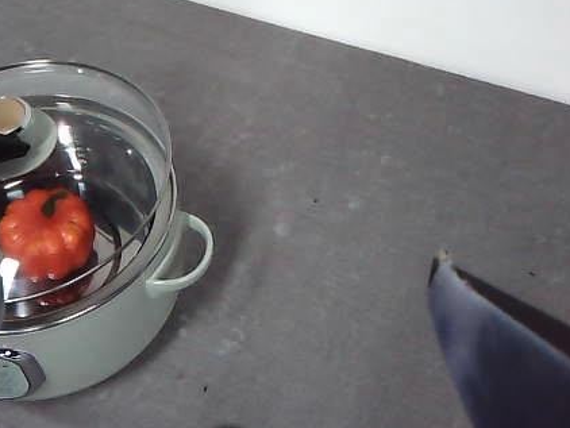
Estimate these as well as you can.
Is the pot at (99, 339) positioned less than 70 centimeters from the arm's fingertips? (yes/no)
yes

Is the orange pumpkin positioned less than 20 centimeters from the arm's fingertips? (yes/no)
no

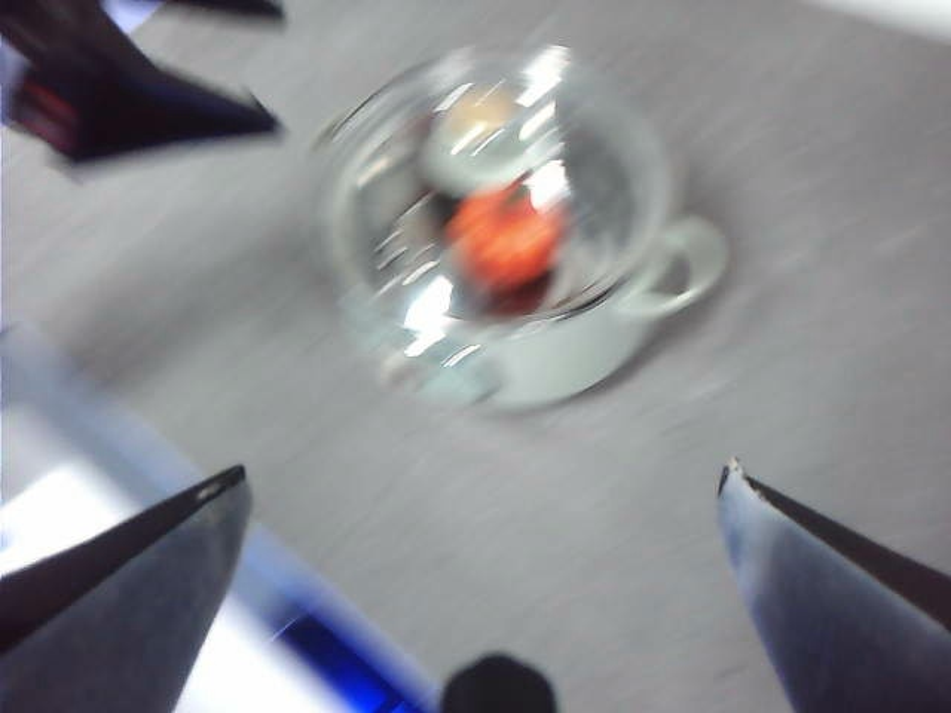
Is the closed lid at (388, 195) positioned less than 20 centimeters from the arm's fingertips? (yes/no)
no

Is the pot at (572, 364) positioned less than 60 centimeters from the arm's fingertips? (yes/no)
yes

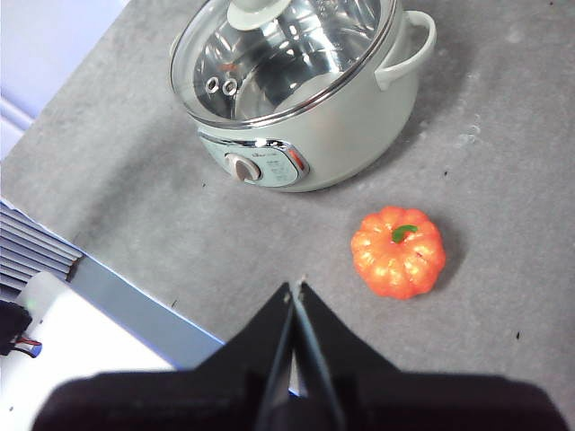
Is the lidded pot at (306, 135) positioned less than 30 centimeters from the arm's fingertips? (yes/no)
yes

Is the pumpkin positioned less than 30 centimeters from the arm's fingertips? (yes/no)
yes

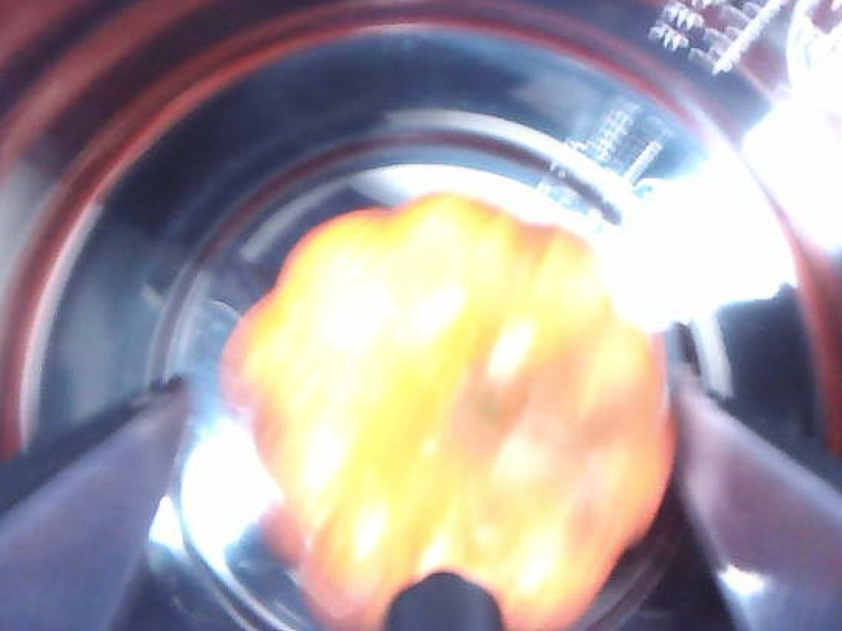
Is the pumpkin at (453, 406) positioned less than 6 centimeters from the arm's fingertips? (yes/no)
yes

